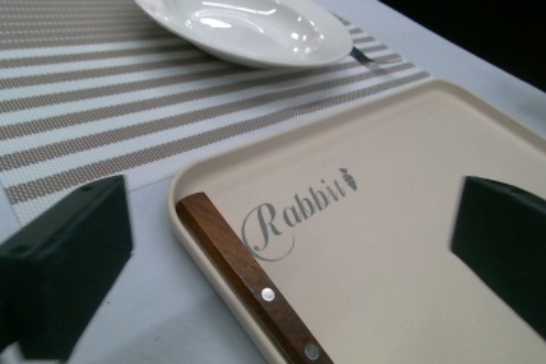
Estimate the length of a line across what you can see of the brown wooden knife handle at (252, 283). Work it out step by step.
Physical span ≈ 1.5 cm
Endpoints: (238, 294), (265, 273)
Apparent span = √((265 − 238)² + (294 − 273)²) = 34 px
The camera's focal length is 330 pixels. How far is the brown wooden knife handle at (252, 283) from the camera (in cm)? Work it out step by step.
Distance from the camera = focal length × physical span ÷ apparent span = 330 × 1.5 ÷ 34 = 14.6 cm
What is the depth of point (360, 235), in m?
0.19
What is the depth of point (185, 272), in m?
0.15
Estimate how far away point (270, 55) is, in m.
0.33
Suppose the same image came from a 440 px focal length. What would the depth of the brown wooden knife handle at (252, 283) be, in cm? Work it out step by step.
Distance from the camera = focal length × physical span ÷ apparent span = 440 × 1.5 ÷ 34 = 19.4 cm
